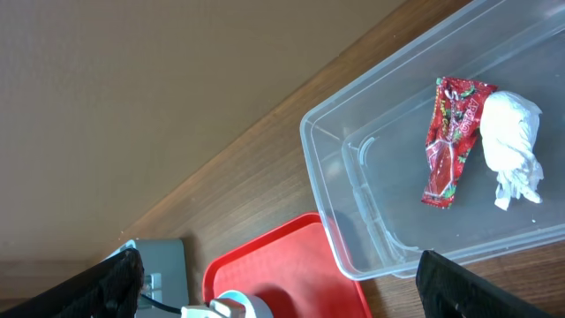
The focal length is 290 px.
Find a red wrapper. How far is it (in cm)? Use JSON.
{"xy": [462, 94], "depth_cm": 29.5}
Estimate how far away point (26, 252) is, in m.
0.792
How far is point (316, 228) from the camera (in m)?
0.403
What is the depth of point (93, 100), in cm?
40.7
